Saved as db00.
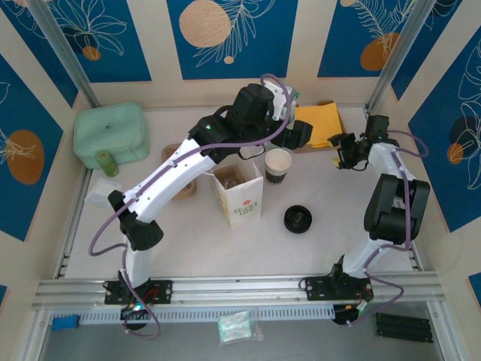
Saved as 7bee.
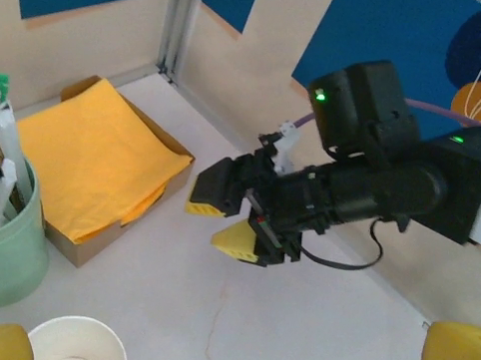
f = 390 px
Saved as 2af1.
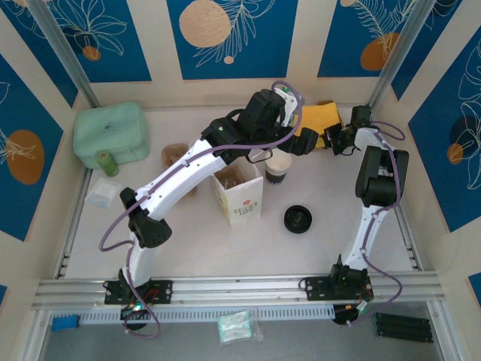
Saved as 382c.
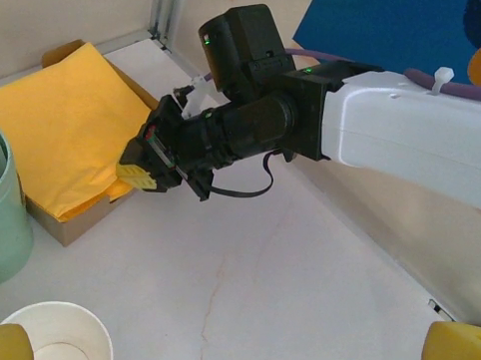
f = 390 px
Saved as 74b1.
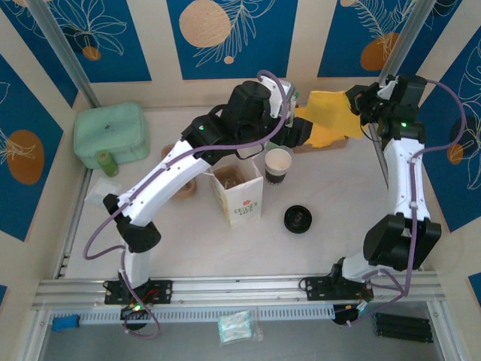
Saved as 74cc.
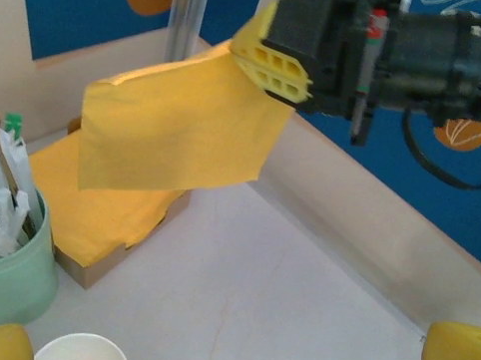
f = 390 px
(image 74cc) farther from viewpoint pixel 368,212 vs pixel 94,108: pixel 368,212
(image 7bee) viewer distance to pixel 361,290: 0.580 m
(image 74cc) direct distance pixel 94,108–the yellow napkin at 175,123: 0.062 m
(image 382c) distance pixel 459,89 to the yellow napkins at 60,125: 0.423 m
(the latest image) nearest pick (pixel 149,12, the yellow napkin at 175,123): the yellow napkin at 175,123
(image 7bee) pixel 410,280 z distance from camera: 0.638 m
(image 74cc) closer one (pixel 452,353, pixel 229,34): pixel 452,353
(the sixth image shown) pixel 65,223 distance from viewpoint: 0.493 m
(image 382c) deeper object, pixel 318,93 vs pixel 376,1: pixel 376,1
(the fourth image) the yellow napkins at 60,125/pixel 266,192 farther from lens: pixel 266,192
